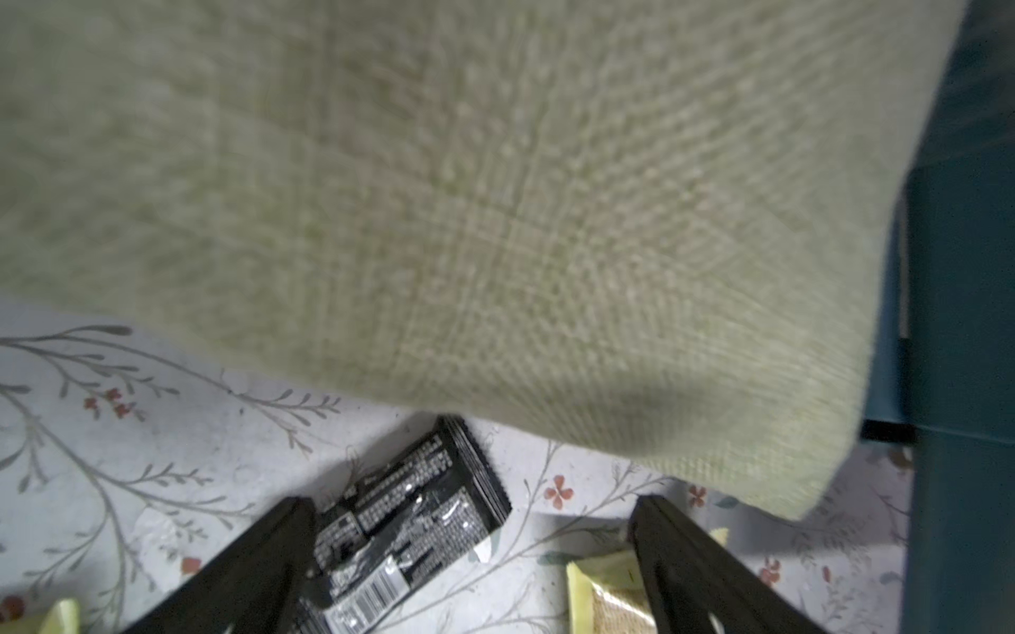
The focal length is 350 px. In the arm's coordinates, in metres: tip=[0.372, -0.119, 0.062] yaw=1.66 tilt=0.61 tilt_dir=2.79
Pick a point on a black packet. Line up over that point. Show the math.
Black packet: pixel (417, 511)
Where the gripper would land: (451, 462)
Gap right in the picture ~ -0.012 m
Gap up in the picture ~ -0.015 m
Picture right, in the arm's axes = (cos(yaw), sin(yaw)) = (cos(1.66), sin(1.66)) = (-0.089, 0.996)
Picture up, in the arm's axes = (-sin(yaw), cos(yaw)) = (-0.996, -0.089)
Move = gap right * picture right + gap up * picture up = -0.012 * (-0.089, 0.996) + (-0.015) * (-0.996, -0.089) = (0.016, -0.011) m
Goal = tip + move = (0.372, -0.119) + (0.016, -0.011) = (0.388, -0.130) m
Length of the move = sqrt(0.016**2 + (-0.011)**2) = 0.019 m
Lined up already (within 0.02 m)? 0.019 < 0.02, so yes
